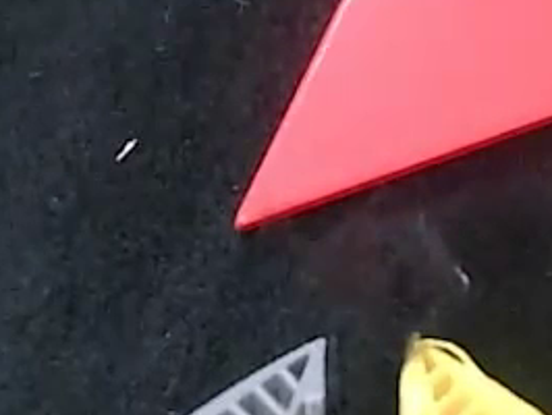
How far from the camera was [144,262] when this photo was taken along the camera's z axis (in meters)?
0.155

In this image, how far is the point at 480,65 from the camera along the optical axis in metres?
0.146

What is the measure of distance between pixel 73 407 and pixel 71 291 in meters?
0.018

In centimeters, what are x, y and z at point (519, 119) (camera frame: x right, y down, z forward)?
(3.8, -1.4, 14.4)

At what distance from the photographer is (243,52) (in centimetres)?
15.8

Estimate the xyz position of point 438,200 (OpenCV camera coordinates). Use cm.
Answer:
(2.7, -0.1, 15.3)

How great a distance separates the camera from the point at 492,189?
0.500 ft

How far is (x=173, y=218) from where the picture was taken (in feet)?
0.510

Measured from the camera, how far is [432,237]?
0.500 ft

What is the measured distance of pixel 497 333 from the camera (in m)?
0.150

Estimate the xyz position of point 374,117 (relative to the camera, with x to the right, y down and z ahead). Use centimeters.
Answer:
(1.5, -1.4, 14.6)

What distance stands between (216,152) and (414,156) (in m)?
0.033

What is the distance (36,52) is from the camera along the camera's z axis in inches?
6.31

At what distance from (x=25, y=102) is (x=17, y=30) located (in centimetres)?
1.2

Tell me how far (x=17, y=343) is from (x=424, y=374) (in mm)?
67

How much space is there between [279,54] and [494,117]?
3.7 cm

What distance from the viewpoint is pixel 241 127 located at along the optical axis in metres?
0.156
